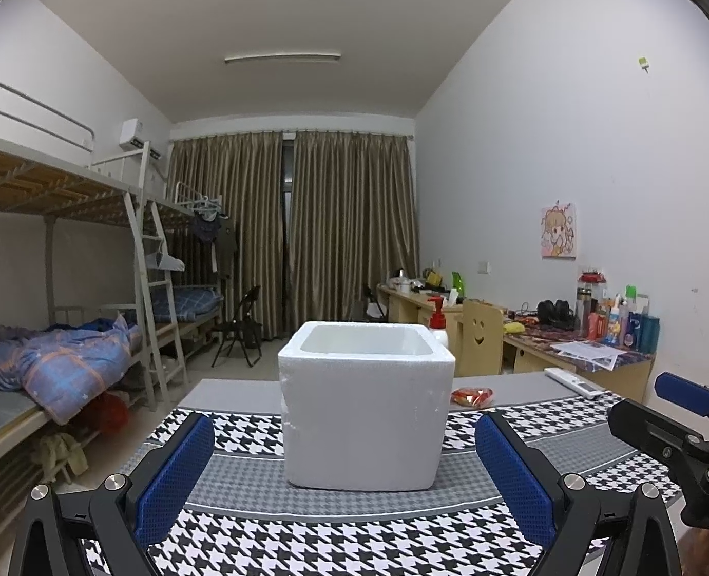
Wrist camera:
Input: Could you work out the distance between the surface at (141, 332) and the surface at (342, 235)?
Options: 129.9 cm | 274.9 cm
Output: 274.9 cm
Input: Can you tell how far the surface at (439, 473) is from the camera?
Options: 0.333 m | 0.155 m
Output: 0.333 m
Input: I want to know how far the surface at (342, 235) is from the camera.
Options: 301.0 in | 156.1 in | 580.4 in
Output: 156.1 in
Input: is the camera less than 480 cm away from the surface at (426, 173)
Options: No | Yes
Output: Yes
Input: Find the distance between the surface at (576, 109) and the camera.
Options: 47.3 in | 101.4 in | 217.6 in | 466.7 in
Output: 47.3 in
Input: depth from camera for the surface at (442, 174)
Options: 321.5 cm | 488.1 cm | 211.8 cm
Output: 321.5 cm
